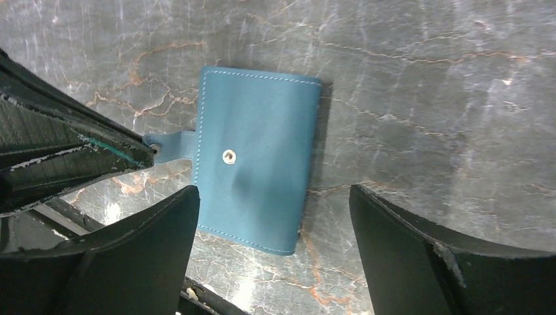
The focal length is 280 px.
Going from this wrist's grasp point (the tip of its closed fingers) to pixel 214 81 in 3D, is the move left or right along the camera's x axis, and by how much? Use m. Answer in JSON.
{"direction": "left", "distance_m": 0.036}

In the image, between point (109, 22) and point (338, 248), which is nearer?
point (338, 248)

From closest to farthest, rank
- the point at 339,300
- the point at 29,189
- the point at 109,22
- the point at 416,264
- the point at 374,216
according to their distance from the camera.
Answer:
the point at 416,264 → the point at 374,216 → the point at 29,189 → the point at 339,300 → the point at 109,22

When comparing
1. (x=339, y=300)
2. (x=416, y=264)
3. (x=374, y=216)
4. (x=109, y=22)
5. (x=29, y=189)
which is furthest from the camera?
(x=109, y=22)

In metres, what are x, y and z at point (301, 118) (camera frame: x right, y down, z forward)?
(0.014, -0.022, 0.158)

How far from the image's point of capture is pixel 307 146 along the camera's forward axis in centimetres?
16.1

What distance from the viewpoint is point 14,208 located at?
0.448 feet

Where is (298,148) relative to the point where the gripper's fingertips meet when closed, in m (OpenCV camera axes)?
(0.014, -0.023, 0.011)

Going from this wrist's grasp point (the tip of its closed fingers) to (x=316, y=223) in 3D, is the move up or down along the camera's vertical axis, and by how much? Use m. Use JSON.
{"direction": "down", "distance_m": 0.023}

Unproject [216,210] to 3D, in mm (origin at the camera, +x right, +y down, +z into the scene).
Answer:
(-38, 33, 179)

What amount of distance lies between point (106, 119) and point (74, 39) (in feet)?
0.45

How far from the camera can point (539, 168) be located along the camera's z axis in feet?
0.43

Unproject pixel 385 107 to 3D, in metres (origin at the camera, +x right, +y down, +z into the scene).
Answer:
(0.059, -0.028, 0.155)

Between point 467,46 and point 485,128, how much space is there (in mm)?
42

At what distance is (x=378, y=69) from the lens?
0.15 metres

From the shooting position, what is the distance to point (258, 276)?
0.651 ft

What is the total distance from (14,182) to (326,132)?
0.16 metres

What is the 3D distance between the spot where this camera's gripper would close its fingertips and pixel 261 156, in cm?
2.6

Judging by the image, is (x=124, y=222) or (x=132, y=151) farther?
(x=132, y=151)

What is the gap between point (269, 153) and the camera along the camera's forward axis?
0.17 meters

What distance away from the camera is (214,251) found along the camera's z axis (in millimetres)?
210

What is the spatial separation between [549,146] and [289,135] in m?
0.12

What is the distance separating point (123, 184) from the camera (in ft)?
0.78

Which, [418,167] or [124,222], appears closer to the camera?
[124,222]

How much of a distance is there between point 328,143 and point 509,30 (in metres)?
0.10

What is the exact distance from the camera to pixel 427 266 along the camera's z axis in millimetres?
73

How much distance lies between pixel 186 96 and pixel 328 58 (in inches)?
4.08
